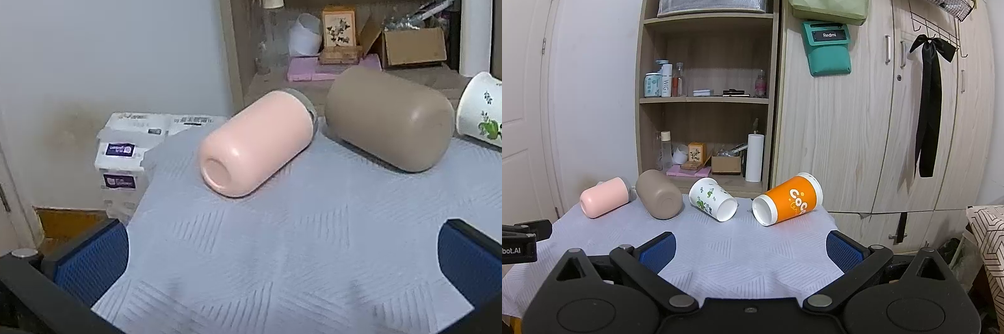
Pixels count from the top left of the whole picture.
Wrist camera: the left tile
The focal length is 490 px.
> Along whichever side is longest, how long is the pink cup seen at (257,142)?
5 inches.
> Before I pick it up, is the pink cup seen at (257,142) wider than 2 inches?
Yes.
